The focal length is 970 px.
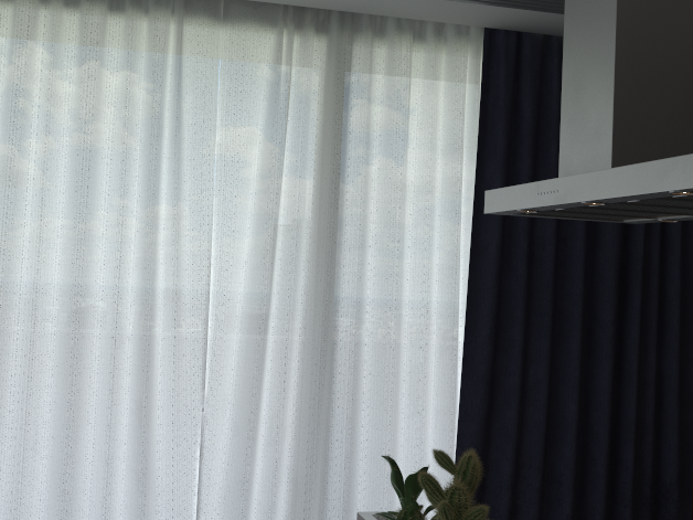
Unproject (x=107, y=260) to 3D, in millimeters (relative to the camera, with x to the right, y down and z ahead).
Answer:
(-818, -1, 3321)

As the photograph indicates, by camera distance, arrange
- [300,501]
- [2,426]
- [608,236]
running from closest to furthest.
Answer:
1. [2,426]
2. [300,501]
3. [608,236]

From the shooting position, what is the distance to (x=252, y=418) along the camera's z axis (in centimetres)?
336

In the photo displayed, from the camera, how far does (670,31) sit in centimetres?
217

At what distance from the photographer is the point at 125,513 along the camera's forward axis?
131 inches

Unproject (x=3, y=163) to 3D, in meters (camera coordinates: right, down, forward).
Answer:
(-1.13, -0.32, 3.18)

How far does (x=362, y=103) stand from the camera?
3518 mm

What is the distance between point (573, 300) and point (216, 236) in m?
1.34

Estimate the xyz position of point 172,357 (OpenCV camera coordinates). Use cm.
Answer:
(-59, 33, 333)

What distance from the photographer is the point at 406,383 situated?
3600mm

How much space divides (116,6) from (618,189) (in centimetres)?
207

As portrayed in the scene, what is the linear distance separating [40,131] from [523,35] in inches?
70.0

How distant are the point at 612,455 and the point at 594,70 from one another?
6.50 feet

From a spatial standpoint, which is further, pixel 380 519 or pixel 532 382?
pixel 532 382

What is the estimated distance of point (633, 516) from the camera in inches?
148

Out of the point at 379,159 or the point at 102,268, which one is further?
the point at 379,159

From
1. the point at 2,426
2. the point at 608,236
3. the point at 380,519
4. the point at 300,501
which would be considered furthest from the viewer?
the point at 608,236

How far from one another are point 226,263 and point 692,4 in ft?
5.88

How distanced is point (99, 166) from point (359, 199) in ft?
3.01

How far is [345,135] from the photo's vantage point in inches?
138

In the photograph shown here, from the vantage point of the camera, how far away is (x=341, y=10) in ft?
11.2

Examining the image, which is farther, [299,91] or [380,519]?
[299,91]

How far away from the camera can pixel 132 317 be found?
3.34 m
